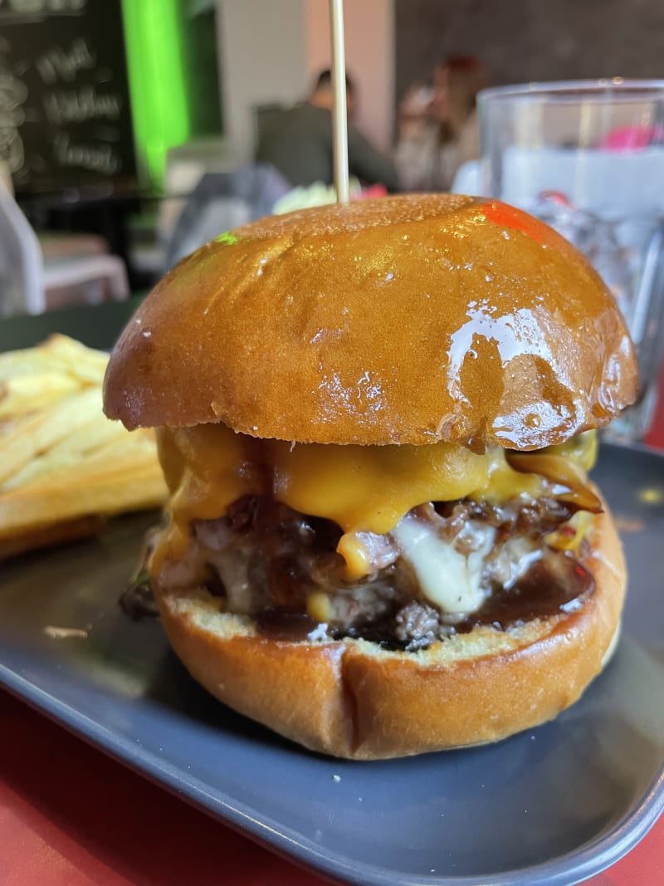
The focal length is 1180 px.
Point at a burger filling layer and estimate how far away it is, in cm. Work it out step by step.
Location: (377, 536)
Endpoints: (168, 525), (586, 542)
Apparent span = √((586 - 168)² + (542 - 525)²) = 418 px
True span ≈ 8.9 cm
Distance = focal length × true span / apparent span = 1180 × 8.9 / 418 = 25.1 cm
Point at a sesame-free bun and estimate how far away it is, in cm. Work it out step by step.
Location: (379, 331)
Endpoints: (122, 335), (622, 327)
Apparent span = √((622 - 122)² + (335 - 327)²) = 500 px
True span ≈ 9.8 cm
Distance = focal length × true span / apparent span = 1180 × 9.8 / 500 = 23.1 cm
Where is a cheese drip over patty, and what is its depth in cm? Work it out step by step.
Location: (363, 494)
Endpoints: (168, 484), (583, 505)
Apparent span = √((583 - 168)² + (505 - 484)²) = 416 px
True span ≈ 8.7 cm
Distance = focal length × true span / apparent span = 1180 × 8.7 / 416 = 24.7 cm
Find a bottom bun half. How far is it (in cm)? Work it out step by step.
Location: (396, 680)
Endpoints: (197, 680), (608, 656)
Apparent span = √((608 - 197)² + (680 - 656)²) = 412 px
True span ≈ 8.4 cm
Distance = focal length × true span / apparent span = 1180 × 8.4 / 412 = 24.1 cm
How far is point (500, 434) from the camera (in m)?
0.224
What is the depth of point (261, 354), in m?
0.228
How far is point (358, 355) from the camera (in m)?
0.223
